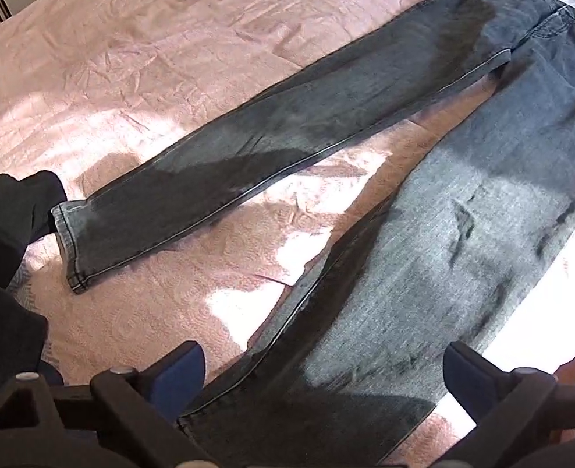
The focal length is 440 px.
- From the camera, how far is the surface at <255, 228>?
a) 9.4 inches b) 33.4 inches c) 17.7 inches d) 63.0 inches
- c)
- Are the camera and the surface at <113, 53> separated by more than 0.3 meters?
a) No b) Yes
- b)
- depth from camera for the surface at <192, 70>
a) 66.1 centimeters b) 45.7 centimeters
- a)
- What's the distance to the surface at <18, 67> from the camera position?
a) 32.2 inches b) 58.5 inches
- a)
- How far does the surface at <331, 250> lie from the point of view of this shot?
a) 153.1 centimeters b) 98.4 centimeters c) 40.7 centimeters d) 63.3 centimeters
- c)
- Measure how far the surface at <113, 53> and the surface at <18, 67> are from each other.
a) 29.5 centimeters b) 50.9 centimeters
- a)
